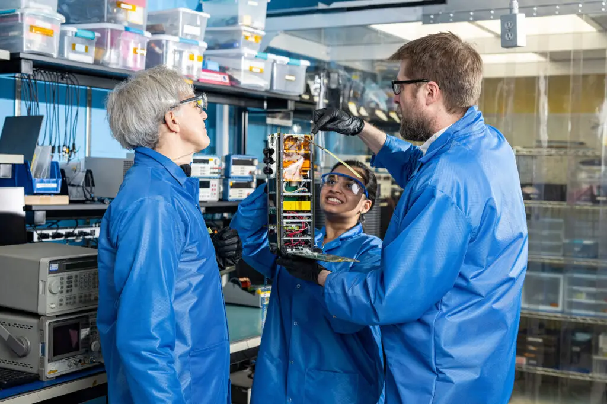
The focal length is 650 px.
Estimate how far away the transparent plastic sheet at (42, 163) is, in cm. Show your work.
Opposite edges: (42, 145), (39, 178)
Physical size ≈ 15.2 cm
Size in pixels = √((42 - 39)² + (178 - 145)²) = 33 px
Depth = focal length · physical size / size in pixels = 650 · 15.2 / 33 = 299.4 cm
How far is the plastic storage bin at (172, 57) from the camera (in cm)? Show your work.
Opposite edges: (146, 50), (202, 62)
Physical size ≈ 30.8 cm
Size in pixels = √((202 - 146)² + (62 - 50)²) = 57 px
Depth = focal length · physical size / size in pixels = 650 · 30.8 / 57 = 351.2 cm
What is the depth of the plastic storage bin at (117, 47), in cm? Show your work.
Opposite edges: (75, 25), (149, 40)
Physical size ≈ 37.4 cm
Size in pixels = √((149 - 75)² + (40 - 25)²) = 76 px
Depth = focal length · physical size / size in pixels = 650 · 37.4 / 76 = 319.9 cm
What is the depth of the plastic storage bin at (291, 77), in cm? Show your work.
Opposite edges: (269, 63), (309, 63)
Physical size ≈ 26.3 cm
Size in pixels = 309 - 269 = 40 px
Depth = focal length · physical size / size in pixels = 650 · 26.3 / 40 = 427.4 cm
